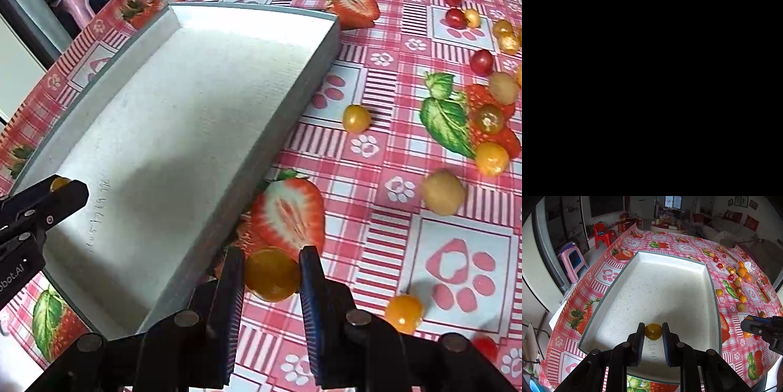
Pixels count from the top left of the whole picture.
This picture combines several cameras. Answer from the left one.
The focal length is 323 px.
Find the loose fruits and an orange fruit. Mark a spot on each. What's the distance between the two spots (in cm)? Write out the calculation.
Loose fruits: at (444, 192), depth: about 16.5 cm
Orange fruit: at (271, 273), depth: about 11.2 cm
Gap in the image plane: about 10.3 cm
Depth gap = 16.5 - 11.2 = 5.3 cm
Total distance = sqrt(gap in the image plane^2 + depth gap^2) = sqrt(10.3^2 + 5.3^2) = 11.6 cm
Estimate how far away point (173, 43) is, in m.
0.334
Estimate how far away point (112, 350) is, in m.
0.065
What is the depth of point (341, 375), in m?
0.063
